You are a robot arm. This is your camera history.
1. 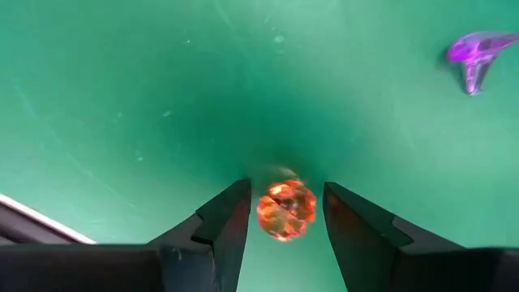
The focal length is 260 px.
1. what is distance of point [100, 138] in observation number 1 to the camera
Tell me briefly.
The depth is 3.5in.
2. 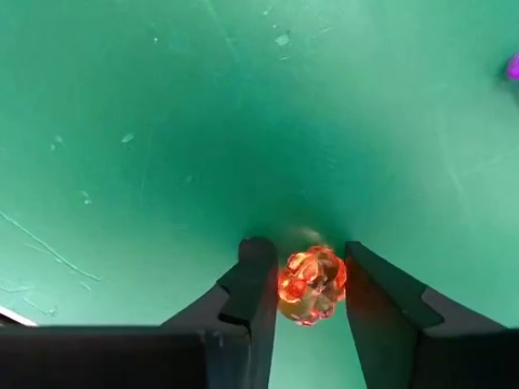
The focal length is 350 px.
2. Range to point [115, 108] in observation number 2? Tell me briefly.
Its depth is about 3.1in.
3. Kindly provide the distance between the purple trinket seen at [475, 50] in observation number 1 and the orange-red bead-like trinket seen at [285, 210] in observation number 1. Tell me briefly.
It comes to 3.5in.
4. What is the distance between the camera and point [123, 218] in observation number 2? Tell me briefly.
The camera is 3.5in from point [123, 218] in observation number 2.
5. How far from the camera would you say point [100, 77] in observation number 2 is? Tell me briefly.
Roughly 3.0in from the viewpoint.
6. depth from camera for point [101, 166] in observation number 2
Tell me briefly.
Around 3.3in.
